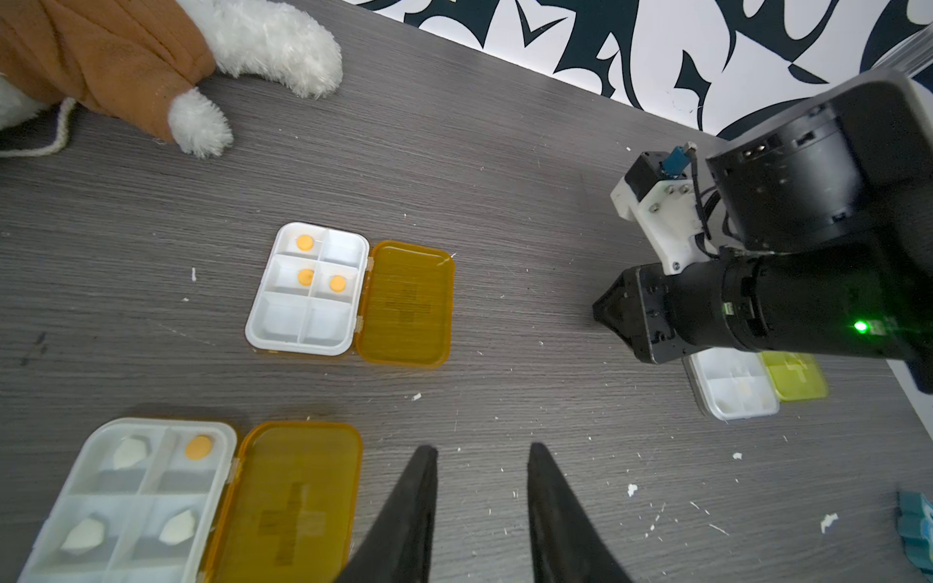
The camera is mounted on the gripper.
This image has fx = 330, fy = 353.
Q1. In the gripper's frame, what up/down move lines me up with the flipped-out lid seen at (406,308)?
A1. 0.052 meters down.

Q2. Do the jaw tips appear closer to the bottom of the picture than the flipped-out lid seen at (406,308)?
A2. Yes.

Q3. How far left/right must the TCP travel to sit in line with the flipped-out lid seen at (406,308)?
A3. 0.055 meters left.

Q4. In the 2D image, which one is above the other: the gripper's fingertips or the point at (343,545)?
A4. The gripper's fingertips.

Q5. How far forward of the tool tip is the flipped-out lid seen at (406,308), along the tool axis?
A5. 0.167 meters.

